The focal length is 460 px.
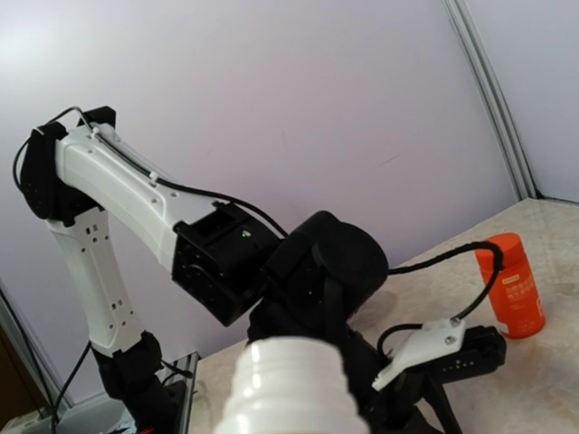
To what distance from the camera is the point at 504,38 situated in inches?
29.72

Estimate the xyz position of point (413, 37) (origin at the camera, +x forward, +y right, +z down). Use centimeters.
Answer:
(83.6, 24.8, -34.6)

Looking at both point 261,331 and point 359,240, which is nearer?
point 359,240

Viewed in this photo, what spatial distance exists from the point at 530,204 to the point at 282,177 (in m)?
0.469

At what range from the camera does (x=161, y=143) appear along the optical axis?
80.0 cm

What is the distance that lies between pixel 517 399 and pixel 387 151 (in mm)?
556

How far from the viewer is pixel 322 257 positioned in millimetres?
298

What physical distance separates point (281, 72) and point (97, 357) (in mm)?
563

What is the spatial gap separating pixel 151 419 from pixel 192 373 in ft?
0.489

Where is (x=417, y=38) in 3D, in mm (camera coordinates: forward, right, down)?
(837, 255, -345)

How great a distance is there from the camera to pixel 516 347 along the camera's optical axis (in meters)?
0.454

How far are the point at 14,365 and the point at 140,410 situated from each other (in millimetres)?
405

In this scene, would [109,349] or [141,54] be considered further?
[141,54]

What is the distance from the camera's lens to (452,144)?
2.861ft

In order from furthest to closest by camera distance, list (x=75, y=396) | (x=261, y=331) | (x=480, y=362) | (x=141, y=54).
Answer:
1. (x=75, y=396)
2. (x=141, y=54)
3. (x=261, y=331)
4. (x=480, y=362)

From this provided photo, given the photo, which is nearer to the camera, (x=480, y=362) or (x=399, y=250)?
(x=480, y=362)

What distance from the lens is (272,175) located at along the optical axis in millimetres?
834

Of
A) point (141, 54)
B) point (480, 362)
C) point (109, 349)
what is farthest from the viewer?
point (141, 54)

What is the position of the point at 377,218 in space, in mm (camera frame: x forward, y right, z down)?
(868, 176, 2)

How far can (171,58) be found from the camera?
0.782 m

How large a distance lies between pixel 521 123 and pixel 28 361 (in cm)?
106.0

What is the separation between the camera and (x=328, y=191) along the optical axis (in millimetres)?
850

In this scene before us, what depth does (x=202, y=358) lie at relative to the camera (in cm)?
86.4
